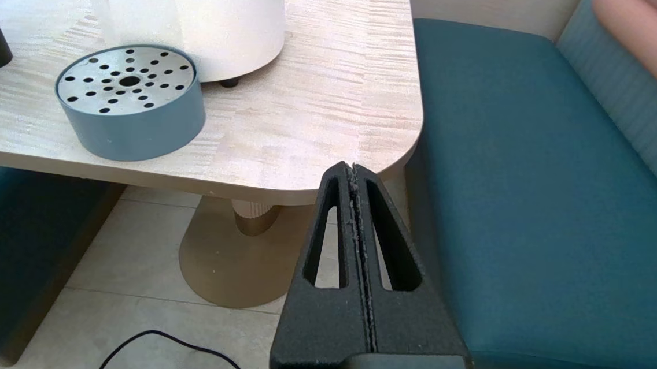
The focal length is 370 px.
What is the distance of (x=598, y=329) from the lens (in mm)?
535

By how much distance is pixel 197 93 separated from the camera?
34.7 cm

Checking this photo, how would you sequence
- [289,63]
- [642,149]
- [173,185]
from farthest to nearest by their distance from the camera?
[642,149], [289,63], [173,185]

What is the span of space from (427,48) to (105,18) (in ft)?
3.045

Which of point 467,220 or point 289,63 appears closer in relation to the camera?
point 289,63

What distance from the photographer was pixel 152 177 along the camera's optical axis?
1.061ft

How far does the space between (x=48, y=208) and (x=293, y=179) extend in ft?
2.628

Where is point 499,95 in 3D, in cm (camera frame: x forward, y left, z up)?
(94.1, -42.4, 22.0)

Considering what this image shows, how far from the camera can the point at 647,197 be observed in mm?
725

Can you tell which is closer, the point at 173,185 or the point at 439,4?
the point at 173,185

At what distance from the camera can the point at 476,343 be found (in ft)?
1.737

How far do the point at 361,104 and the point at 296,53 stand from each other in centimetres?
13.9

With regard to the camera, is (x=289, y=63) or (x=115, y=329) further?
(x=115, y=329)

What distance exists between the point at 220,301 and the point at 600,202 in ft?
2.902

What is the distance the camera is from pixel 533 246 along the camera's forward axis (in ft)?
2.035

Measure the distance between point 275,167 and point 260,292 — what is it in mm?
758

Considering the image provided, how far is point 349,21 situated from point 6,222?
75.7 cm

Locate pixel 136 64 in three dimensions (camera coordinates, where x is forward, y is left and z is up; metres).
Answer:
(0.355, 0.186, 0.116)

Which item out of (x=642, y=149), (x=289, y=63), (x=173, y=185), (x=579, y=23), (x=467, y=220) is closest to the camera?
(x=173, y=185)

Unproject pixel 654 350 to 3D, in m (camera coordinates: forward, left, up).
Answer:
(0.526, -0.454, -0.233)

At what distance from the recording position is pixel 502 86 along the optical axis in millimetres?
968

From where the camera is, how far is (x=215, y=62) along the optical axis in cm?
38.9

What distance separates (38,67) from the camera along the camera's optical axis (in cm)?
42.5
